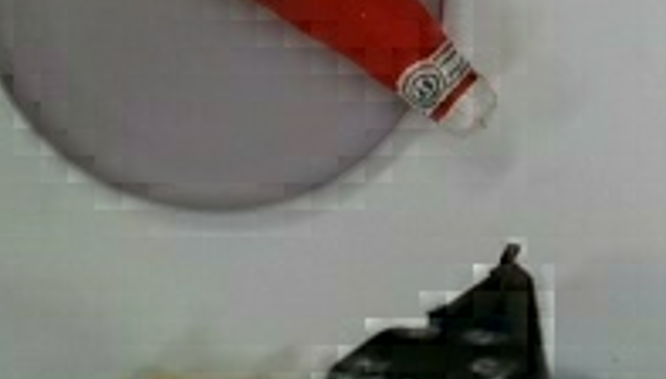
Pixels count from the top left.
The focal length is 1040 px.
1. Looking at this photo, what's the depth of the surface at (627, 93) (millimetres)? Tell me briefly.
The surface at (627, 93) has a depth from the camera of 541 millimetres.
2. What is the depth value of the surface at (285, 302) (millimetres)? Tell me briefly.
From the viewpoint of this photo, the surface at (285, 302) is 567 millimetres away.
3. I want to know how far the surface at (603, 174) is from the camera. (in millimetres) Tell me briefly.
The camera sees the surface at (603, 174) at a depth of 545 millimetres.
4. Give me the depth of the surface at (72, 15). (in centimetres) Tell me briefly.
The camera sees the surface at (72, 15) at a depth of 54.2 centimetres.
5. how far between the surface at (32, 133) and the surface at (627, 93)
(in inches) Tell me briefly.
The surface at (32, 133) and the surface at (627, 93) sit about 12.3 inches from each other.
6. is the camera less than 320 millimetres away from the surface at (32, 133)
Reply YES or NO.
NO
